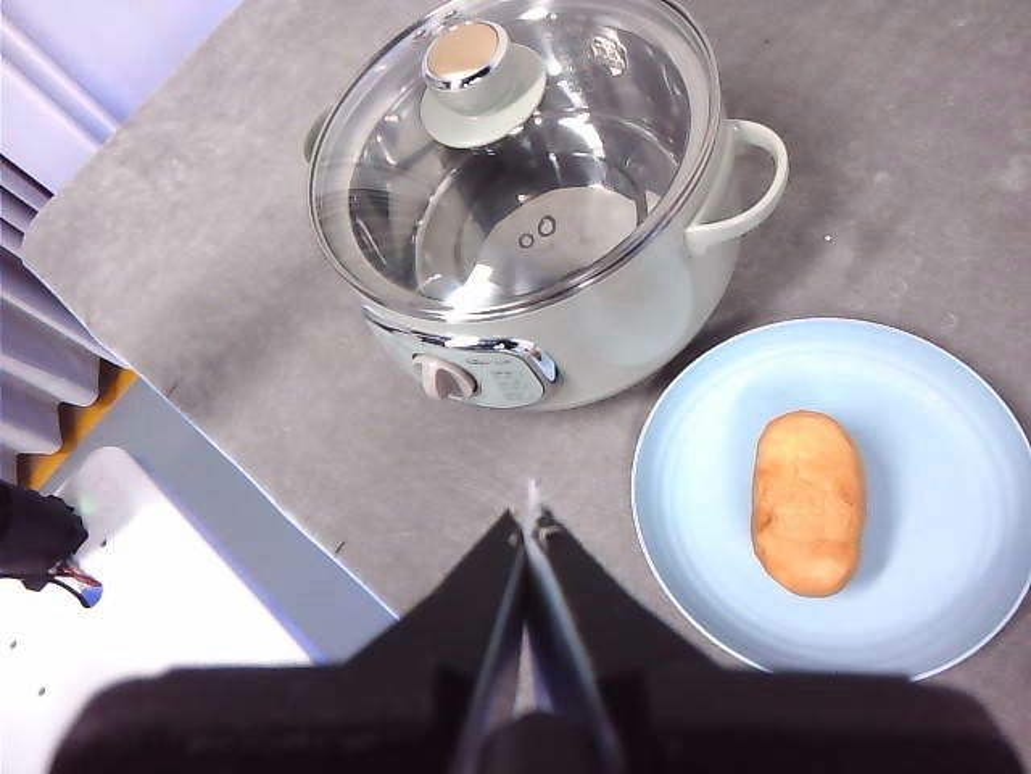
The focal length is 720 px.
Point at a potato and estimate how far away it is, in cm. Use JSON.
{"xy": [807, 484], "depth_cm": 35.2}
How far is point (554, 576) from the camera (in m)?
0.101
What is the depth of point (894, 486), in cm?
39.0
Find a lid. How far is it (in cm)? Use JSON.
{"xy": [442, 224], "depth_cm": 49.7}
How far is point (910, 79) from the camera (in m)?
0.501
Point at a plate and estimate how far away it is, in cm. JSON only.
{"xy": [943, 573], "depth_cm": 36.6}
